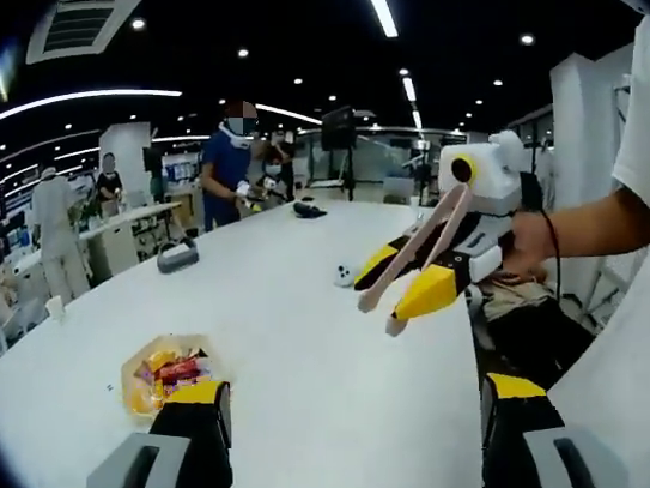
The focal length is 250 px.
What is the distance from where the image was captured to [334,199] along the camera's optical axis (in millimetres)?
2161

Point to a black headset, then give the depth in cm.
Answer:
[177, 254], 81.0 cm

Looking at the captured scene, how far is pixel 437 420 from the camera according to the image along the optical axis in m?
0.26

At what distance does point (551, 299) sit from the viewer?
79.5 cm

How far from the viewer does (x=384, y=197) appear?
5.26m

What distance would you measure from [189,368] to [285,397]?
16.4 centimetres

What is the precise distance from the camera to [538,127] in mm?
3076

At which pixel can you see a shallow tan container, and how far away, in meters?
(163, 371), 0.318 meters

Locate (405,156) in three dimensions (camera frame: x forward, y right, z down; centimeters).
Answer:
(572.8, 190.4, -216.4)

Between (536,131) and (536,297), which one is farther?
(536,131)

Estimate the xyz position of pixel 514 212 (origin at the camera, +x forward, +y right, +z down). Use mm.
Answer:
(185, 172, -32)

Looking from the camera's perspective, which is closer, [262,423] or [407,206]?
[262,423]

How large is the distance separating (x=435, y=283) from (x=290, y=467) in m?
0.27

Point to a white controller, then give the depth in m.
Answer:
(345, 275), 0.654 m

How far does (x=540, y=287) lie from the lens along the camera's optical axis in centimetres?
85.2

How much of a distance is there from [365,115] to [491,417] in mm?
6917

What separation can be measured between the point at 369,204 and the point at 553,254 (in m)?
1.67

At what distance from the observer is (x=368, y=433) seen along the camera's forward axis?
25.8 cm

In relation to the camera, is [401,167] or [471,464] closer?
[471,464]

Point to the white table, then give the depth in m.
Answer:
[321,353], 0.419 m

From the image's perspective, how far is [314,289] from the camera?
25.49 inches
